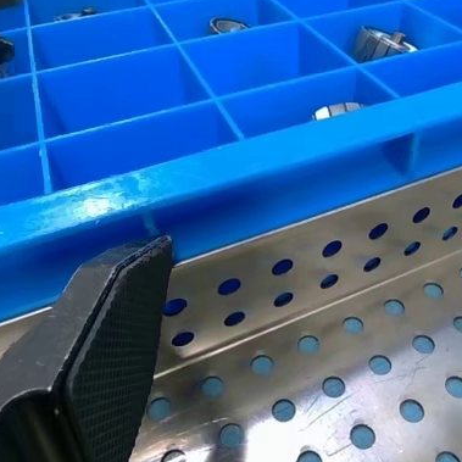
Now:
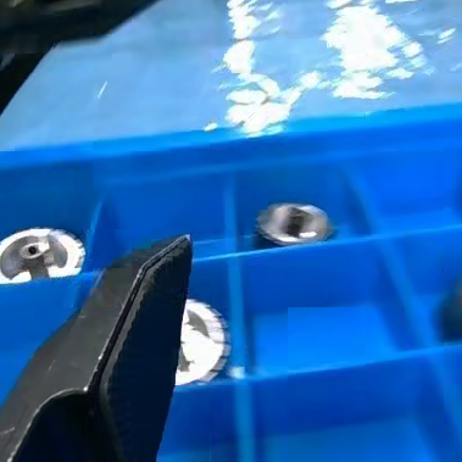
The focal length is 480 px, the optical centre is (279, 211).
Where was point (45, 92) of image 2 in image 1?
out of view
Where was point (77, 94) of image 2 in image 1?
out of view
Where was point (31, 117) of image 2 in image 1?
out of view
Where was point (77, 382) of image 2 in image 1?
on the gripper
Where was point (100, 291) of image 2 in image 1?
on the gripper
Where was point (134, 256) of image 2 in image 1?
on the gripper
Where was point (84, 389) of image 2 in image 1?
on the gripper
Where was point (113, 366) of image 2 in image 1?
on the gripper
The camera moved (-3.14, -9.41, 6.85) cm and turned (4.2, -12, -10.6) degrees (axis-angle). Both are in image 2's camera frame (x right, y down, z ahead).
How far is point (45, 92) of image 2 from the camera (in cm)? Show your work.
Match in image 1: out of view, so can't triangulate
Depth ≈ 38.9 cm
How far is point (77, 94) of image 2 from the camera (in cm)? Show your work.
Match in image 1: out of view, so can't triangulate
Depth ≈ 38.2 cm
